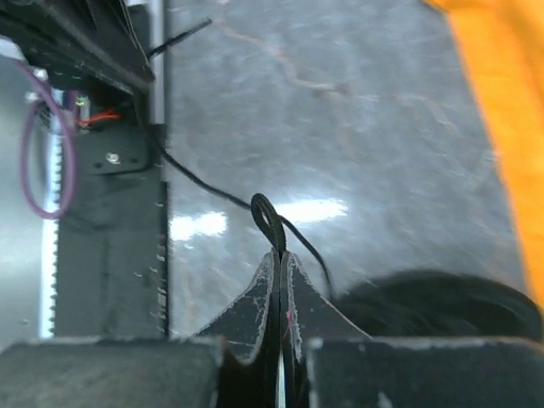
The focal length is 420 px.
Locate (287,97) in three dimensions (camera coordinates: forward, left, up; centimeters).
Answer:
(43.2, -1.7, 11.0)

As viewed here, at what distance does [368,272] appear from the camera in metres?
0.377

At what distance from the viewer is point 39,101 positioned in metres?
0.479

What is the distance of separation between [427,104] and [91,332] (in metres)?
0.397

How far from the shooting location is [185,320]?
397 mm

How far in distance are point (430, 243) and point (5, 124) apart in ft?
1.575

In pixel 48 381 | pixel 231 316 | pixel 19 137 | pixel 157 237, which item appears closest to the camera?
pixel 48 381

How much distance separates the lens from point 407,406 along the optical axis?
0.031 metres

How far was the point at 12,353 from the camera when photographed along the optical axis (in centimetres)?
3.5

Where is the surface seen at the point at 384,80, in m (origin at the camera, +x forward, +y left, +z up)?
(0.417, -0.114, 0.125)

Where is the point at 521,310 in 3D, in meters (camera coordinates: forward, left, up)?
(0.294, -0.182, -0.078)

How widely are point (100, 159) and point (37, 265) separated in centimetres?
12.7

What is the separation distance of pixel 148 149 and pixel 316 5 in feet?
0.784

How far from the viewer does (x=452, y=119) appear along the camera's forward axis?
39.5 centimetres

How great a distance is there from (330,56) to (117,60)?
10.43 inches

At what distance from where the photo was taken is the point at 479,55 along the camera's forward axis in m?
0.392

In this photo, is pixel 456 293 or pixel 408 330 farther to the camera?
pixel 456 293

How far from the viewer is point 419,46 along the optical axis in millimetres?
419

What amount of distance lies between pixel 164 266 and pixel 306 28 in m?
0.291

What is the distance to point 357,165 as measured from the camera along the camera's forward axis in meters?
0.402

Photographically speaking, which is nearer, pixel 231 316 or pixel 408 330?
pixel 231 316

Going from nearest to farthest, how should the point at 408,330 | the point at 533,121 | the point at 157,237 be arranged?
the point at 408,330 → the point at 533,121 → the point at 157,237

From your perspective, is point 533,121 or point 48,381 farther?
point 533,121
